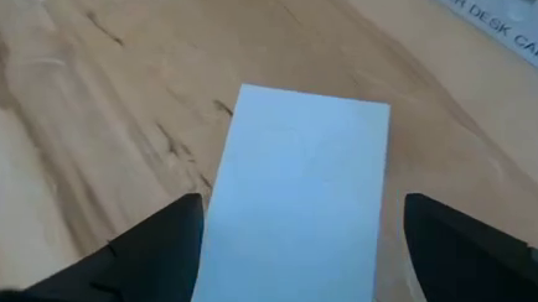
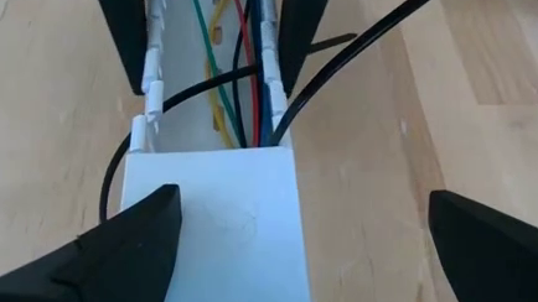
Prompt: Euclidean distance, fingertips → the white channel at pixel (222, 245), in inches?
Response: 1.1 in

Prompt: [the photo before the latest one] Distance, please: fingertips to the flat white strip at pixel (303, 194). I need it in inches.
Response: 0.2 in

